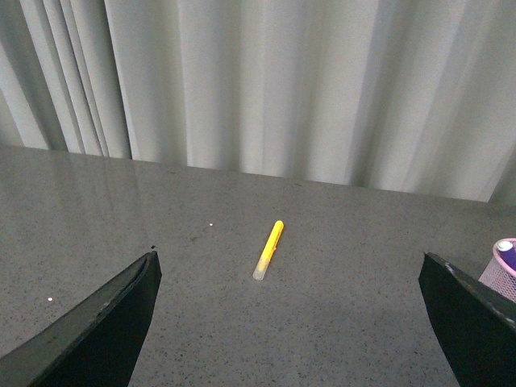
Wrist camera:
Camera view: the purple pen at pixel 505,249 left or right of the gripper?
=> right
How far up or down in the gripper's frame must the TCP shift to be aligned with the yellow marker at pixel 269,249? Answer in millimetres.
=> 244 millimetres down
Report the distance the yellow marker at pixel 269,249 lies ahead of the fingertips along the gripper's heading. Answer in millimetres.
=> 310 millimetres
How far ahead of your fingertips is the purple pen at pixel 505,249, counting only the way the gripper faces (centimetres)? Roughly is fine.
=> 22 centimetres
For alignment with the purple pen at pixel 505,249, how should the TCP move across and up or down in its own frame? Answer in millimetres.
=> 286 millimetres right; 172 millimetres down
